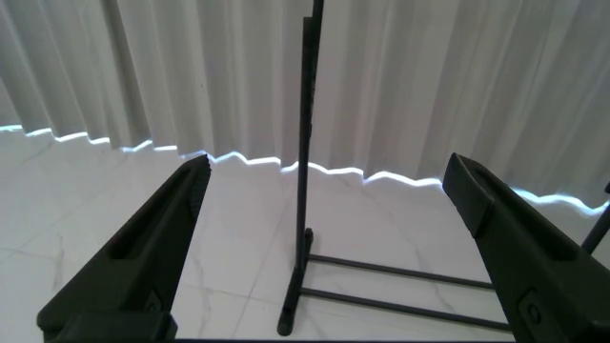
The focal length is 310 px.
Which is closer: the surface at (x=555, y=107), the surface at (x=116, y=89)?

The surface at (x=555, y=107)

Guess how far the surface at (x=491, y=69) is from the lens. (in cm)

Approximately 116 centimeters

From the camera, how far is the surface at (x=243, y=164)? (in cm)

Approximately 150 centimeters

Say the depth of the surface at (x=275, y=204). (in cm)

Approximately 129 centimeters

